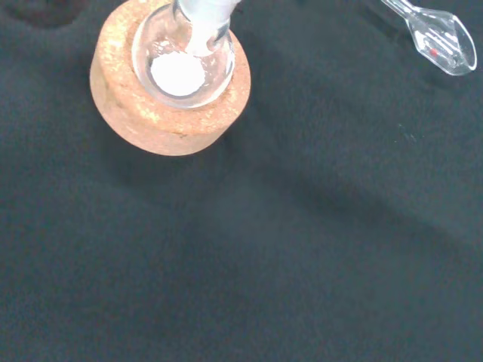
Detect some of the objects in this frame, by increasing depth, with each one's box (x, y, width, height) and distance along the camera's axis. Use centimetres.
- round cork ring stand: [90, 0, 161, 156], 21.6 cm
- glass round-bottom flask: [132, 0, 103, 109], 21.8 cm
- clear plastic scoop: [381, 0, 96, 75], 36.9 cm

